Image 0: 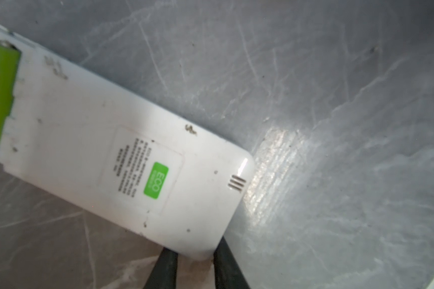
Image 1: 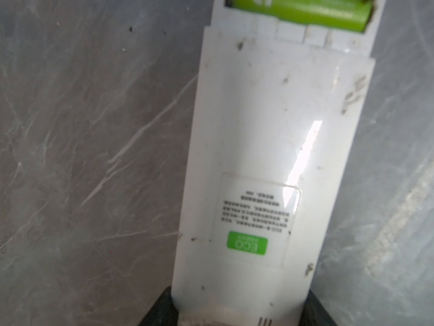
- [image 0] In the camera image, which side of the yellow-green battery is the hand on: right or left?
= right
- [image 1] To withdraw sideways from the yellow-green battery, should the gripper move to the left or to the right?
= left
